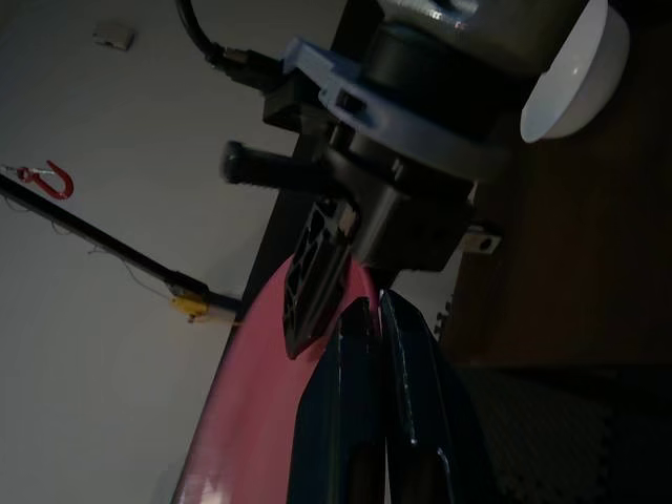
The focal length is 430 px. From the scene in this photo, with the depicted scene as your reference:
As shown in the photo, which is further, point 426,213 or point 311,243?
point 311,243

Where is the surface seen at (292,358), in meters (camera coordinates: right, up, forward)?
(-0.020, -0.045, 0.179)

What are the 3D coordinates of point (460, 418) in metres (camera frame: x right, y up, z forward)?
(0.019, -0.027, 0.069)

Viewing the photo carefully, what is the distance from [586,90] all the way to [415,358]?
0.434 meters

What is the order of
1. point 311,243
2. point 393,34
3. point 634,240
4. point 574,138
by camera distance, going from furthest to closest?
point 574,138
point 634,240
point 311,243
point 393,34

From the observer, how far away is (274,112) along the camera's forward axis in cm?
18.3

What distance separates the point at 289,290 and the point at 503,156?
0.328 feet

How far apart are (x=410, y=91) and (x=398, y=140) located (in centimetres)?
1.7

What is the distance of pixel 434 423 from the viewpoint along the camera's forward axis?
66 millimetres

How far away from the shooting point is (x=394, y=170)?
135 mm

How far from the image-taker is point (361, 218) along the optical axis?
0.140 meters

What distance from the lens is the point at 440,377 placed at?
75 mm

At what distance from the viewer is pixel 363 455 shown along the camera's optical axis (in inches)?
2.49

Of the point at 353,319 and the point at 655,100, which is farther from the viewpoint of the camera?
the point at 655,100

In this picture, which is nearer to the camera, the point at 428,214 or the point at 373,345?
the point at 373,345

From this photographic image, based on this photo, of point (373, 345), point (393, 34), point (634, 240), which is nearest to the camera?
point (373, 345)

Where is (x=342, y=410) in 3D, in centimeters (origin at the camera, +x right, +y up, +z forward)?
(0.0, -2.5, 6.7)

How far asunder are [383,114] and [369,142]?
0.051ft

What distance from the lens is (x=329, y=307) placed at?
0.166m

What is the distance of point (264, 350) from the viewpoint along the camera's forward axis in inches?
8.64

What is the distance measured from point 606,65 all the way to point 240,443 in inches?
17.50

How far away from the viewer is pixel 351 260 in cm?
14.8
